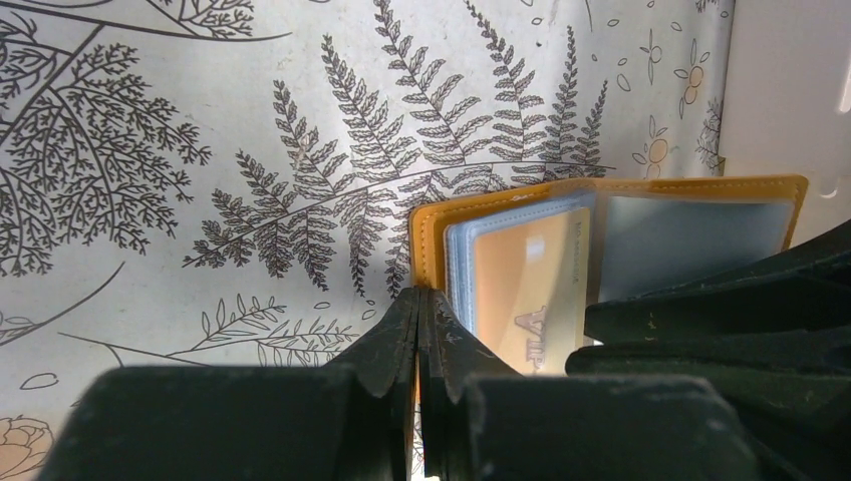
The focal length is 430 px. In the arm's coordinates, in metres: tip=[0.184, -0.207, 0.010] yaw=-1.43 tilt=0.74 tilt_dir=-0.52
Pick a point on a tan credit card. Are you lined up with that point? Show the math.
Tan credit card: pixel (530, 256)
Spot straight below the gripper: (415, 294)
Gap right in the picture: about 0.042 m
Gap up in the picture: about 0.011 m
Picture right, in the arm's axes = (cos(yaw), sin(yaw)) = (cos(-1.43), sin(-1.43)) = (0.140, -0.990)
Picture up, in the arm's axes = (-sin(yaw), cos(yaw)) = (0.990, 0.140)
Move = gap right * picture right + gap up * picture up = 0.042 * (0.140, -0.990) + 0.011 * (0.990, 0.140) = (0.017, -0.040) m
Target = tip + move = (0.184, -0.207) + (0.017, -0.040) = (0.201, -0.247) m
Length of the move = sqrt(0.017^2 + (-0.040)^2) = 0.043 m
Lined up (within 0.02 m)? 0.043 >= 0.02, so no
